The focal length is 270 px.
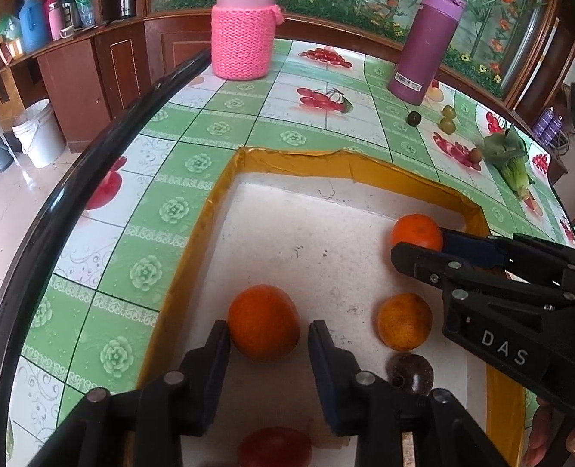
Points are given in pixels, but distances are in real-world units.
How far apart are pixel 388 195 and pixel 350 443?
15.6 cm

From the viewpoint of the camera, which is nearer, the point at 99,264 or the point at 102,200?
the point at 99,264

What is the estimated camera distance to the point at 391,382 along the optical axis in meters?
0.122

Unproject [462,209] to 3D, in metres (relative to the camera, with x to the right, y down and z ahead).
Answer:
(0.131, -0.021, 0.165)

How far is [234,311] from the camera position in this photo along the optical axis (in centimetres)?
10.6

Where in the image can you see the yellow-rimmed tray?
[203,230]

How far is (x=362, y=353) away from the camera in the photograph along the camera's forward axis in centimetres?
13.0

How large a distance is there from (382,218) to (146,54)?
4.320ft

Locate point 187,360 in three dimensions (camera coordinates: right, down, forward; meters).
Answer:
(-0.035, 0.044, 0.080)

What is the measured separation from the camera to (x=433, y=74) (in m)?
0.311

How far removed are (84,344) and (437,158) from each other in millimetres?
365

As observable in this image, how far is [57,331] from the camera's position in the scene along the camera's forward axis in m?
0.102

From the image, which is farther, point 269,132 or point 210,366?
point 269,132

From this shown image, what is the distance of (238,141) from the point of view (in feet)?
0.701

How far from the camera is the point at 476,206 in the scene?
160mm

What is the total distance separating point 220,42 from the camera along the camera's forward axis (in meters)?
0.244

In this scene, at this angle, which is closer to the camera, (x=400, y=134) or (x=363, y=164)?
(x=363, y=164)

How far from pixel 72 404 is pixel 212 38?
0.368 meters
